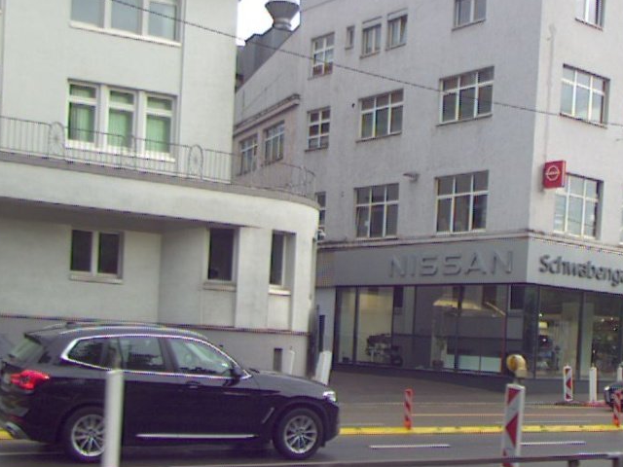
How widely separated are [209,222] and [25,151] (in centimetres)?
678

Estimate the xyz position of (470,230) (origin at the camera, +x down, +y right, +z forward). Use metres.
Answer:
(-0.10, 6.15, 37.48)

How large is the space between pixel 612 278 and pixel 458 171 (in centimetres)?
741

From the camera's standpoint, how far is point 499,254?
118ft

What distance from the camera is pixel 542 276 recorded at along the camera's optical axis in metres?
35.8

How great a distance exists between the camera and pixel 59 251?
88.9ft

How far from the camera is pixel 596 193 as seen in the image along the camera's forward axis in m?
38.4

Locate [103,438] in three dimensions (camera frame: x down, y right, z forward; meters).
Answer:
(2.11, -2.24, 10.12)

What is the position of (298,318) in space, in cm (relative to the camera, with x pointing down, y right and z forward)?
(257, -42, 2994)

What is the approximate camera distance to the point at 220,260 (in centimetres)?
2875

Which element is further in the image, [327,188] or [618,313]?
[327,188]

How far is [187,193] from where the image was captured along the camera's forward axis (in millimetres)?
27600

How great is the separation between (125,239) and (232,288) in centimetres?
340

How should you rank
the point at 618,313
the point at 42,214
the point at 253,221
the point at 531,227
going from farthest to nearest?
the point at 618,313 → the point at 531,227 → the point at 253,221 → the point at 42,214

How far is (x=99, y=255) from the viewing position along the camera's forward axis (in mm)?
31843

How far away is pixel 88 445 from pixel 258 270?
16.4 meters

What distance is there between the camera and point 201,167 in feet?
110

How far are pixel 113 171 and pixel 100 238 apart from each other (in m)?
5.88

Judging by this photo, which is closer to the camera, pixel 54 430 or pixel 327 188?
pixel 54 430

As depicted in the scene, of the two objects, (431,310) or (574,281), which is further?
(431,310)

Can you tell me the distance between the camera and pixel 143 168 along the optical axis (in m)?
27.0

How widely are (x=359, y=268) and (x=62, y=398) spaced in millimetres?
31127

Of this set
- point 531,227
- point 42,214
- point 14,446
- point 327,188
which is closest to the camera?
point 14,446
